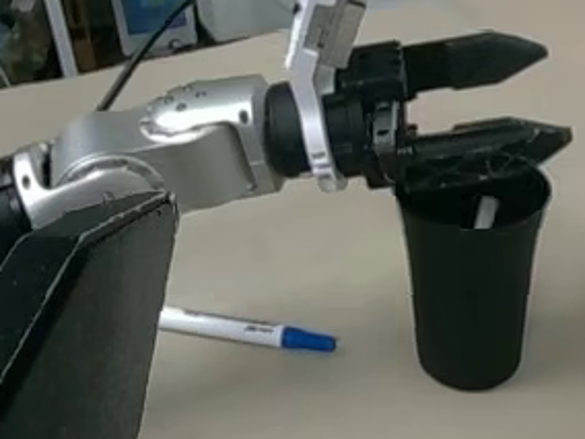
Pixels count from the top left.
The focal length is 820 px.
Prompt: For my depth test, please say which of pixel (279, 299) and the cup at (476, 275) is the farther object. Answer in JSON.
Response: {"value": "pixel (279, 299)"}

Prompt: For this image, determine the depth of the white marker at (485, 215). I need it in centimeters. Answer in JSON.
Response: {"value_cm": 40.0}

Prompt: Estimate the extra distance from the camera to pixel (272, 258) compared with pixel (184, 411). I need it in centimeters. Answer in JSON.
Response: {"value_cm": 10.4}

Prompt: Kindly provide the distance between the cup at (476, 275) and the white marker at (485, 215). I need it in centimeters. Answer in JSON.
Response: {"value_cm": 3.1}

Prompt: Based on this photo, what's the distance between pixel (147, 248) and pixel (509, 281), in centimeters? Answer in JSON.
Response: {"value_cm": 32.2}

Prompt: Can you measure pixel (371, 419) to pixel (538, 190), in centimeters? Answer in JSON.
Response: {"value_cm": 14.7}

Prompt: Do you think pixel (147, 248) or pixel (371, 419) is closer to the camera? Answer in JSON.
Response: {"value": "pixel (147, 248)"}

